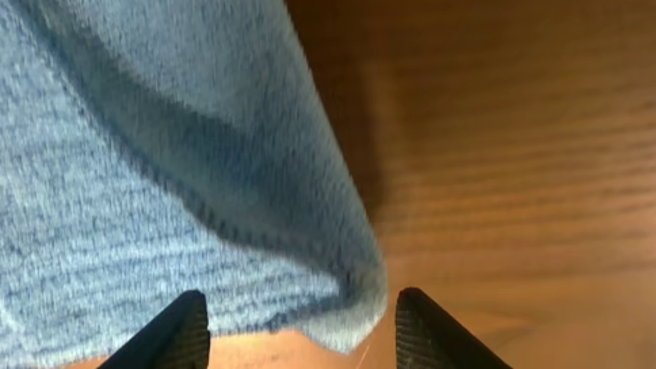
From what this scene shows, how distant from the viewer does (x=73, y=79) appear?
0.321 ft

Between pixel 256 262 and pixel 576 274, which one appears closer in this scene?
pixel 256 262

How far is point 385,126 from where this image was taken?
0.386 ft

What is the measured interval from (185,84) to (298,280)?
62mm

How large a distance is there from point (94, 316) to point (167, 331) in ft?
0.233

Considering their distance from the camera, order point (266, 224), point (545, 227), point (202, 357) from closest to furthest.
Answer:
point (202, 357), point (266, 224), point (545, 227)

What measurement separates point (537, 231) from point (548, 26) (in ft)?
0.195

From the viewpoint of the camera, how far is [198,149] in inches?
4.22

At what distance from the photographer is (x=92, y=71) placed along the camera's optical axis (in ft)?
0.320

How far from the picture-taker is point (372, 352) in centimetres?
15.1

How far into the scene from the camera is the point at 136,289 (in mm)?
126

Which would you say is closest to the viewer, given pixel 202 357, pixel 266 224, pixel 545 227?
pixel 202 357

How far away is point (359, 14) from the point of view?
105mm

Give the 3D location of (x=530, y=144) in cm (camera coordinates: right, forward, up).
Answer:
(5.5, 12.4, 1.1)

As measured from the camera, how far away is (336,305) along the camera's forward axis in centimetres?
13.0

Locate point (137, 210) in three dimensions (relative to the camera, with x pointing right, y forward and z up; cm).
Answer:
(-5.0, 11.3, -0.7)

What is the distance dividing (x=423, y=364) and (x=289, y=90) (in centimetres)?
6.4

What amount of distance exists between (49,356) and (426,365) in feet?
0.405

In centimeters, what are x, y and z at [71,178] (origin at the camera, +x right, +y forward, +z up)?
(-6.6, 10.8, 0.1)

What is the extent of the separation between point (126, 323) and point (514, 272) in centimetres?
12.0

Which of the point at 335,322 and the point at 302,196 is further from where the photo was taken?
the point at 335,322

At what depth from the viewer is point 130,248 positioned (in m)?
0.118

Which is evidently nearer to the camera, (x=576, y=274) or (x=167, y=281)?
(x=167, y=281)
